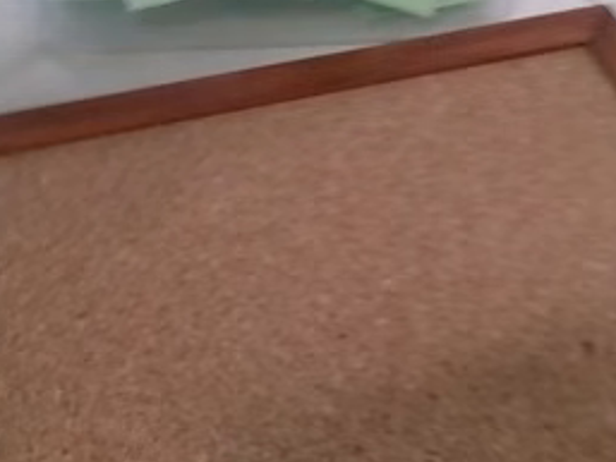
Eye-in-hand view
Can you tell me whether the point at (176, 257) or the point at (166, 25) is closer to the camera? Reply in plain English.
That would be the point at (176, 257).
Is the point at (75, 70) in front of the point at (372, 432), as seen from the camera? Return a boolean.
False
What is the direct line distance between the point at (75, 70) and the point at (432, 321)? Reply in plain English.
Close to 16 centimetres.
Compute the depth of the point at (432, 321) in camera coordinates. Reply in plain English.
Roughly 27 centimetres.
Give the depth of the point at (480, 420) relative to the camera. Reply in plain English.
Roughly 26 centimetres.
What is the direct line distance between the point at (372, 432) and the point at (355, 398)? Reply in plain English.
About 1 centimetre.
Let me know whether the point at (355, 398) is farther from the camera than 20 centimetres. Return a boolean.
True
